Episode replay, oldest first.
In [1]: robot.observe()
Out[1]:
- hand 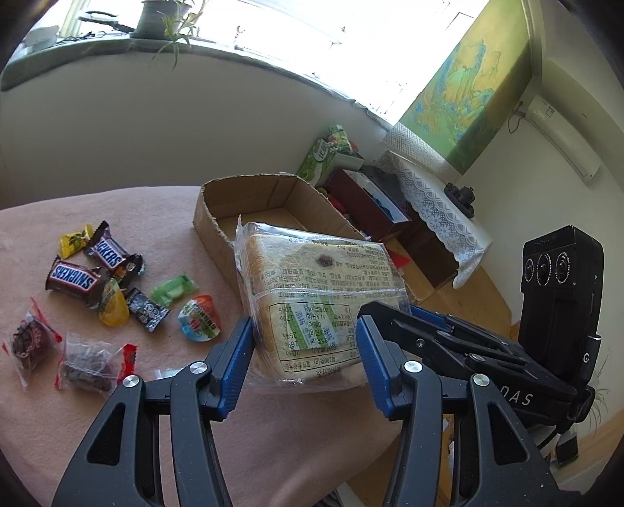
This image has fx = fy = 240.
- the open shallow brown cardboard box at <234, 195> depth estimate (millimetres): 290
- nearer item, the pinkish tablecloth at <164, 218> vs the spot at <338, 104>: pinkish tablecloth at <164, 218>
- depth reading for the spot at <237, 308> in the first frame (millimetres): 234
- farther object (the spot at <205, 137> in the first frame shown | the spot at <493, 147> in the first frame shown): spot at <493, 147> in the first frame shown
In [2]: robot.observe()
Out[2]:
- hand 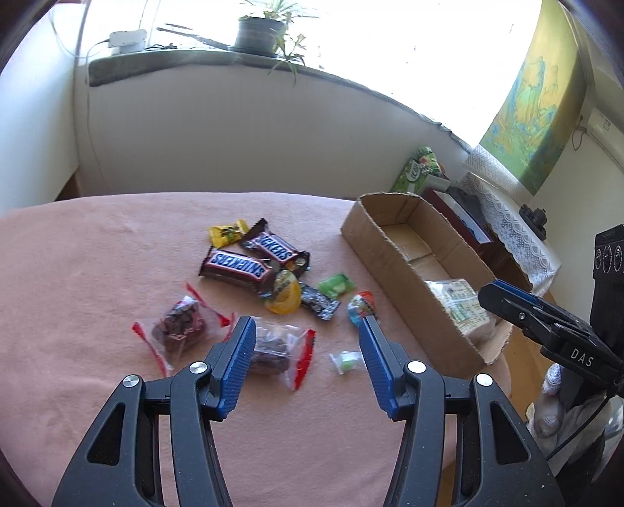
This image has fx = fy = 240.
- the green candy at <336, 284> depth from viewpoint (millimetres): 265
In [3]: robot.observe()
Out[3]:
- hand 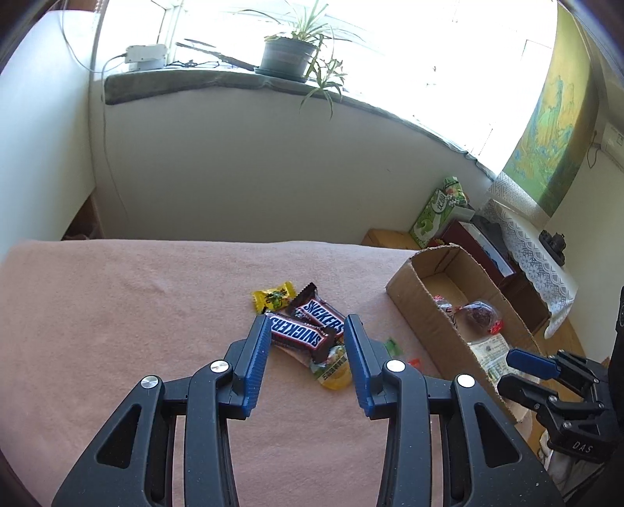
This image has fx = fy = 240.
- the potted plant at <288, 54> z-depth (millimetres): 413
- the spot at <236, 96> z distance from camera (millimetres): 452
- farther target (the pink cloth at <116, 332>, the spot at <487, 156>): spot at <487, 156>
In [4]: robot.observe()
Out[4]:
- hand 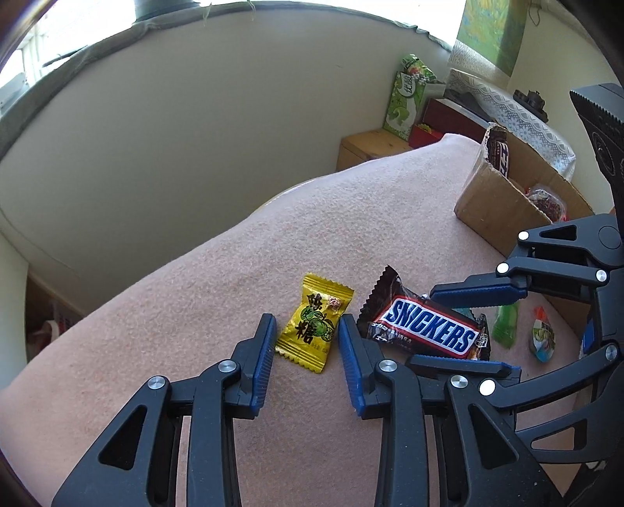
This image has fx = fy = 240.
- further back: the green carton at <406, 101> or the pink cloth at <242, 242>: green carton
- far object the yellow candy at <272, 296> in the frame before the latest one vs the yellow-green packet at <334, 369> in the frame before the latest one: yellow candy
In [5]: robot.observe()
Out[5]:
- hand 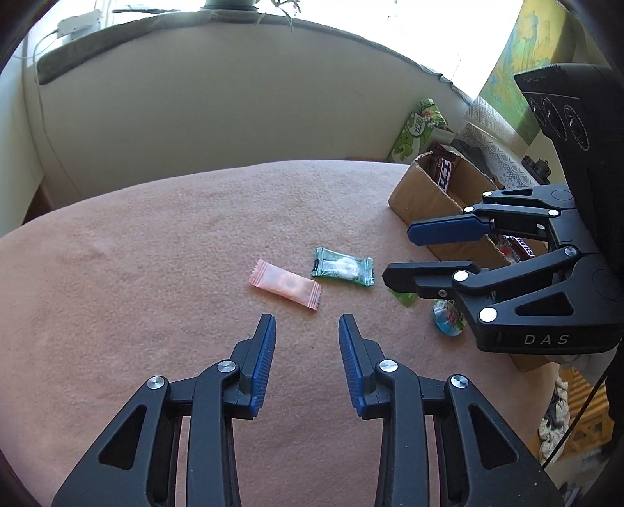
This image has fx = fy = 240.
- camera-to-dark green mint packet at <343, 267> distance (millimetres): 178
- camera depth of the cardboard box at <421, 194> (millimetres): 201
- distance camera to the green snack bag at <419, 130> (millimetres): 711
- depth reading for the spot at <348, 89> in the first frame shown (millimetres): 1499
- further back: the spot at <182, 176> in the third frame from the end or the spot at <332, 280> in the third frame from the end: spot at <182, 176> in the third frame from the end
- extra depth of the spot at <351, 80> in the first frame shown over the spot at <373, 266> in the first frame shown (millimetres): 1282
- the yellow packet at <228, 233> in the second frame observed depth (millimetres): 262
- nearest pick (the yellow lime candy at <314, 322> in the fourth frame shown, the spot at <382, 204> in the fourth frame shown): yellow lime candy at <314, 322> in the fourth frame shown
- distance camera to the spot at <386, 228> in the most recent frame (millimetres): 223
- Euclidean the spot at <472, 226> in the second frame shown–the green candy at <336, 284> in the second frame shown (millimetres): 879
